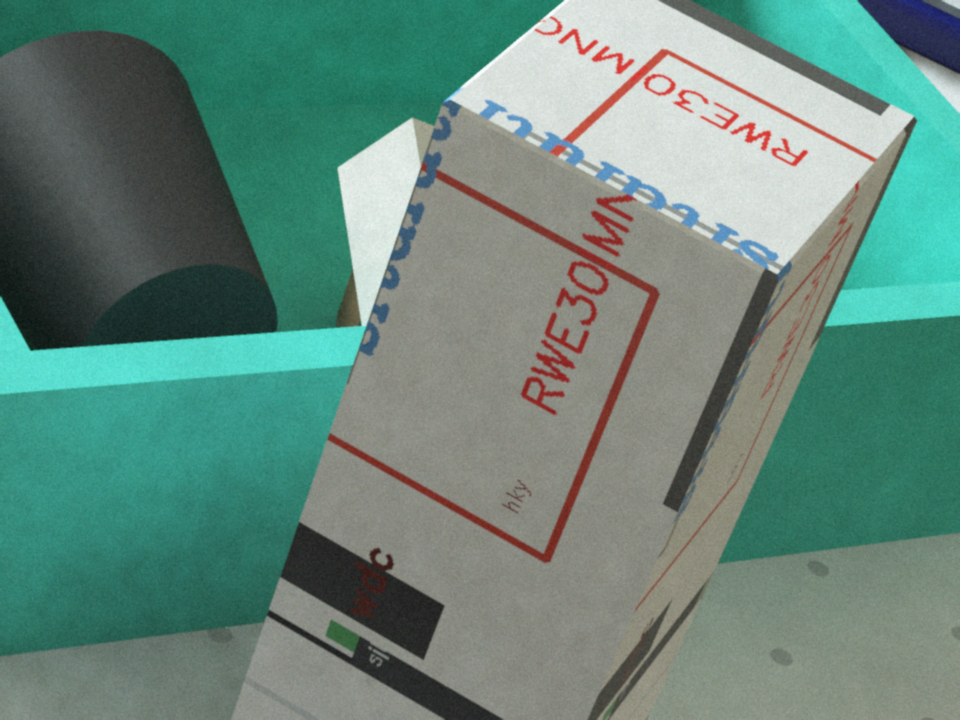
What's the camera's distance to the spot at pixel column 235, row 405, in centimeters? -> Maybe 65 centimetres.
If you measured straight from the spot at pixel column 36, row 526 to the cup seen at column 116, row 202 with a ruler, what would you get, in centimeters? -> That's roughly 9 centimetres.
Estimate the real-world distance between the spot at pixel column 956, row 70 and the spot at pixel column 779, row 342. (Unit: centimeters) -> My estimate is 48 centimetres.
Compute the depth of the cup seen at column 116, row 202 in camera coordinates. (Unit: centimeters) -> 70 centimetres, roughly.
